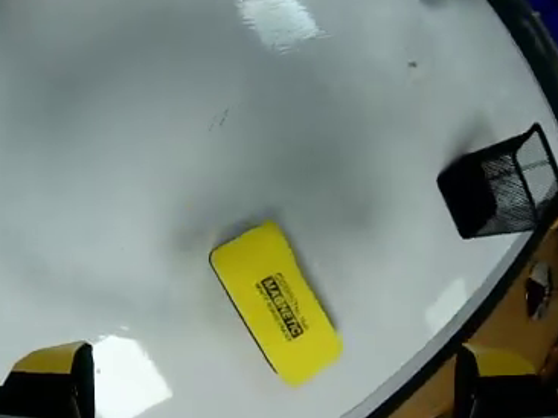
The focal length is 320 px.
* **gripper opening for the yellow eraser at pixel column 258, row 272 (millimetres):** 47
* **the yellow eraser at pixel column 258, row 272 depth (from camera) (millimetres):** 202
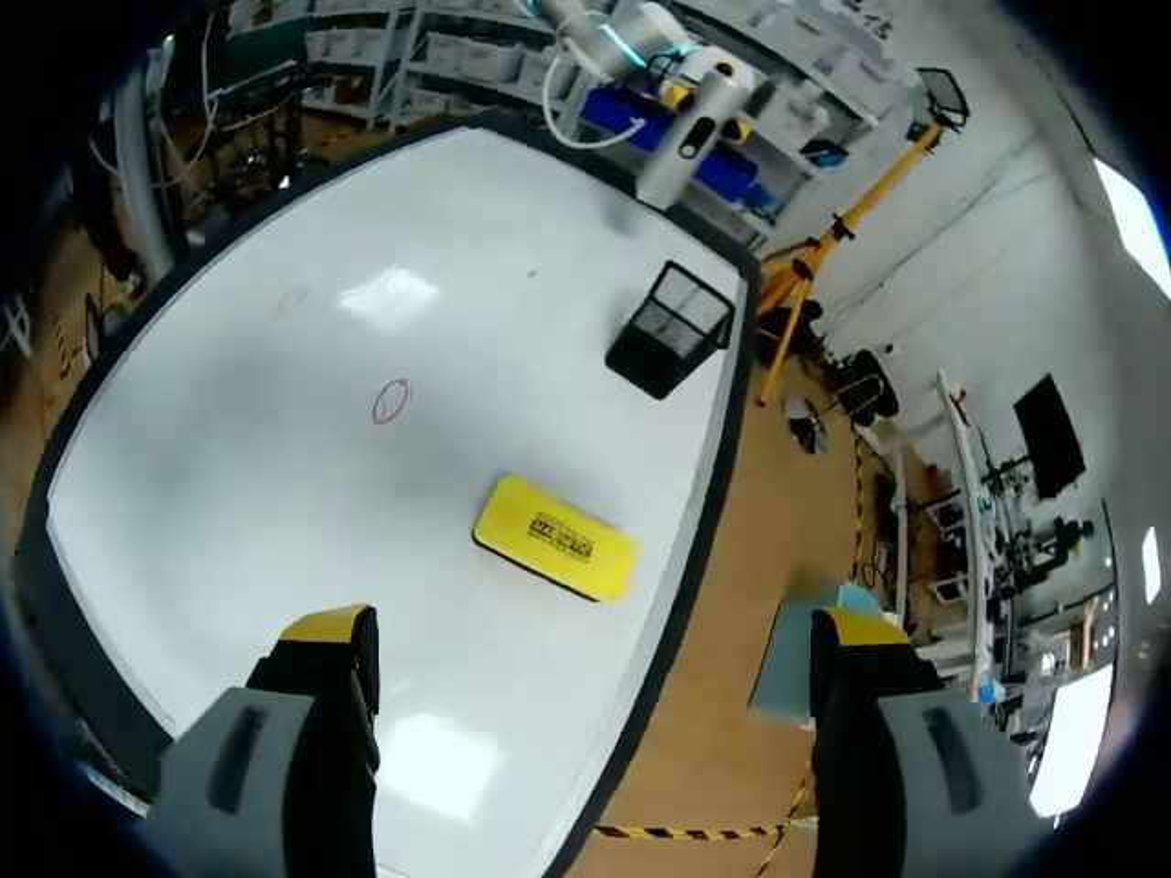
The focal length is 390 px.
* **the whiteboard at pixel column 290, row 452 depth (from camera) (millimetres):** 217
